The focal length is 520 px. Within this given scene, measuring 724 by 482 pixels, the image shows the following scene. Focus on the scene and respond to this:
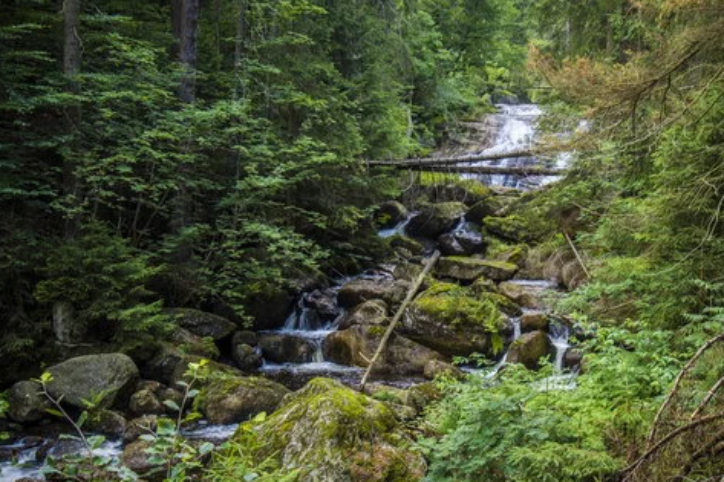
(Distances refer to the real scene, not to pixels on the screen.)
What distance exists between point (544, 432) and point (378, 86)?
42.5 feet

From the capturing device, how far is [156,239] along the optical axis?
40.8 ft

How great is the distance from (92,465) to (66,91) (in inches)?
352

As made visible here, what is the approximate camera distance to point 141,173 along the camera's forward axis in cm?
1182

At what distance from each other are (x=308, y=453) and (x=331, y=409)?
46 centimetres

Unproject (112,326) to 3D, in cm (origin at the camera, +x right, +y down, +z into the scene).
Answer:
(-468, 162, 988)

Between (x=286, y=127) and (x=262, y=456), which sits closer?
(x=262, y=456)

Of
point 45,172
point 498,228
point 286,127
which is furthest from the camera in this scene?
point 498,228

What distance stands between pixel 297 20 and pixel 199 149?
4507 mm

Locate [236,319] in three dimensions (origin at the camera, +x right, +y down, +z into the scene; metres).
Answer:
(-2.92, 1.83, 12.20)

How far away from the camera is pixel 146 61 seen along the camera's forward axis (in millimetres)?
9867

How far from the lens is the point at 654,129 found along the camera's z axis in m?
5.51

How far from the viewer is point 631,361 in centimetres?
433

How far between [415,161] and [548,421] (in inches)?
531

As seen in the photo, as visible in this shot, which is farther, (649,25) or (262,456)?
(649,25)

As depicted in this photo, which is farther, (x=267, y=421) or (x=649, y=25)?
(x=649, y=25)

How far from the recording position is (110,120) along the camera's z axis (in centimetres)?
1068

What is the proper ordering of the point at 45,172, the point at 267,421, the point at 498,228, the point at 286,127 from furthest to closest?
the point at 498,228 → the point at 286,127 → the point at 45,172 → the point at 267,421

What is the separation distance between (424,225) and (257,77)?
782 centimetres

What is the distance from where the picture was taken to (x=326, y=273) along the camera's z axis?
15.4m

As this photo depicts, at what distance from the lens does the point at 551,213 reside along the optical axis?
13490 millimetres

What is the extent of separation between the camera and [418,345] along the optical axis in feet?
35.0

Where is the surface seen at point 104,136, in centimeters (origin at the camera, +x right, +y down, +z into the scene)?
(-492, -199, 1018)
